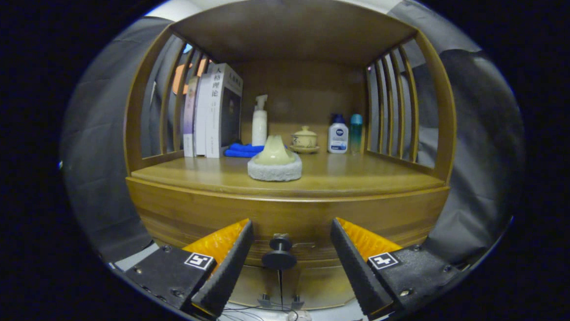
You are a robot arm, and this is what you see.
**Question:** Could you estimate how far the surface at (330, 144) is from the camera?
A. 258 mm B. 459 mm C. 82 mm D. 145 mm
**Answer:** B.

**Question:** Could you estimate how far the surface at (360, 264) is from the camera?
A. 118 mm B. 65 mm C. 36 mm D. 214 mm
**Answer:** B.

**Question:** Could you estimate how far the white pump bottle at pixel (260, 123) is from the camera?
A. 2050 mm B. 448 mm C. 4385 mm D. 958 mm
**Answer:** B.

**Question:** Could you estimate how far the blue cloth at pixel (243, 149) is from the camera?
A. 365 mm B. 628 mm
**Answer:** A.

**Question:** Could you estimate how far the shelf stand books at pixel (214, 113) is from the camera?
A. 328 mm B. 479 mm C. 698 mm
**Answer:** A.

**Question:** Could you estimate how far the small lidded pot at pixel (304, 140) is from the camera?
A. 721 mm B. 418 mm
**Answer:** B.

